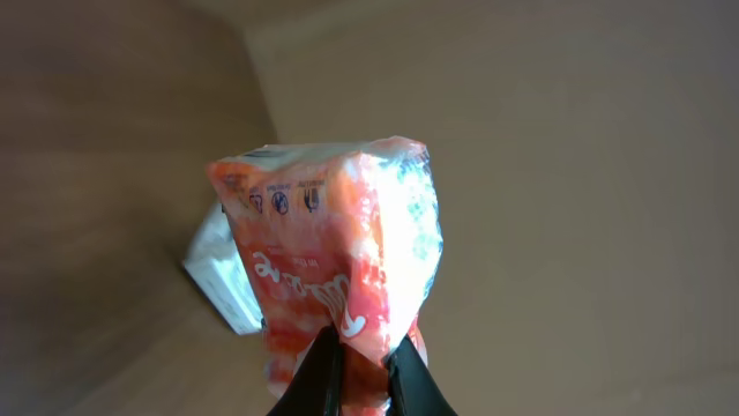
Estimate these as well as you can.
With the small orange-and-white packet at (336, 254) set to zero depth, point (560, 201) sits at 45.9 cm.
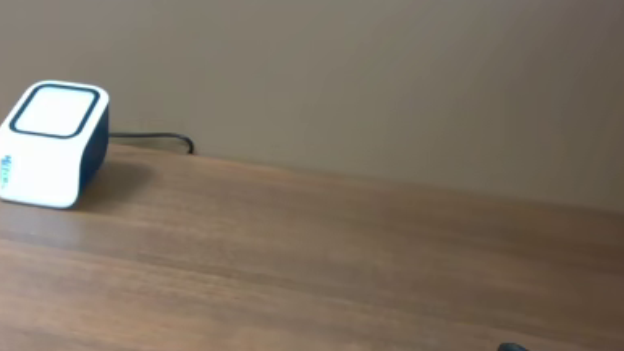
With point (573, 337) set to zero depth, point (602, 8) sits at 13.8 cm.
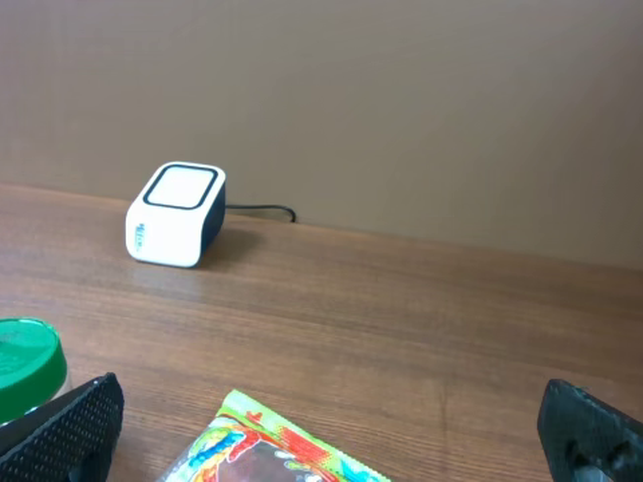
With point (555, 354) set to zero depth, point (47, 257) sits at 8.8 cm.
